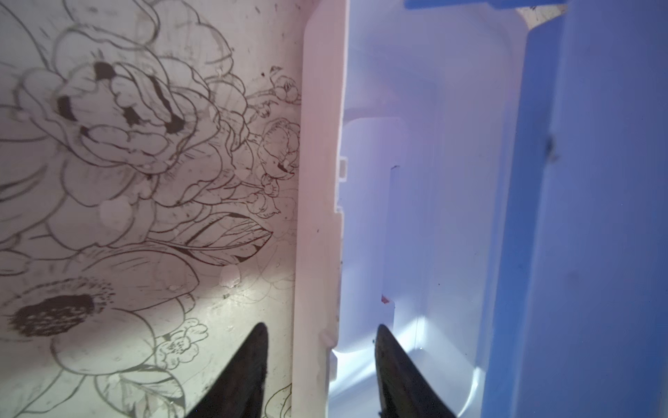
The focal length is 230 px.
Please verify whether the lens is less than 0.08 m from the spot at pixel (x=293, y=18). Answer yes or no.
No.
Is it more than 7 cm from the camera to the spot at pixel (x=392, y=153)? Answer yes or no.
Yes.
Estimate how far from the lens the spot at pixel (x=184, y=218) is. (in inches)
4.5 in.
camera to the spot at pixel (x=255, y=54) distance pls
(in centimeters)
12.2 cm.
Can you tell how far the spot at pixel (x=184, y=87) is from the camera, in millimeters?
108 mm.
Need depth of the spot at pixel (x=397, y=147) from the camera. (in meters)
0.176 m.
